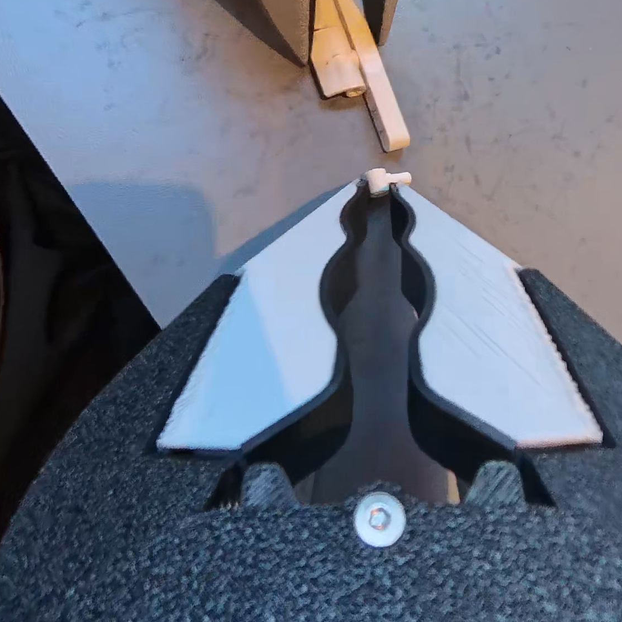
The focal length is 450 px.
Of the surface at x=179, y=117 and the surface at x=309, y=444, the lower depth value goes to the surface at x=309, y=444.
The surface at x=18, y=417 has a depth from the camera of 22.4 cm.
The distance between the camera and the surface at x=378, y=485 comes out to 14.3 cm.
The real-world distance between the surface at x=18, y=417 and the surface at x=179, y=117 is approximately 15.3 cm.
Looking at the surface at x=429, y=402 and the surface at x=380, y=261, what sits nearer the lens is the surface at x=429, y=402.
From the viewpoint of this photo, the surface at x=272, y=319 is 8.8 cm away.
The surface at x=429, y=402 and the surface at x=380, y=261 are 8.4 cm apart.
